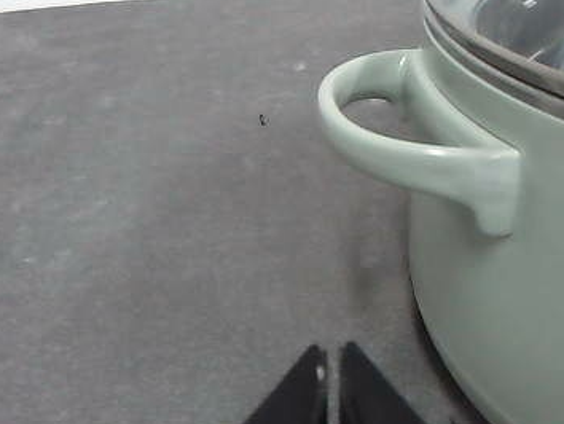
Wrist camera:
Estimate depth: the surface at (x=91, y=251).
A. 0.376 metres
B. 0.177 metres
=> A. 0.376 metres
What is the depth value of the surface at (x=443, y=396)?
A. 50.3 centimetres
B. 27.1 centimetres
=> B. 27.1 centimetres
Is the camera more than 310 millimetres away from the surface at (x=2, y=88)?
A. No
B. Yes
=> B. Yes
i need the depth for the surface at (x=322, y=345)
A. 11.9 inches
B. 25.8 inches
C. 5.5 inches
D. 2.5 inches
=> A. 11.9 inches
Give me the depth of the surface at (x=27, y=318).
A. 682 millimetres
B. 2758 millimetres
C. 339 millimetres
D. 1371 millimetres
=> C. 339 millimetres
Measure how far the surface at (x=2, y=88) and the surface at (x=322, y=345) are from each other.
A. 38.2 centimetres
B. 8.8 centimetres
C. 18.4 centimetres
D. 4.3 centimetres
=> A. 38.2 centimetres
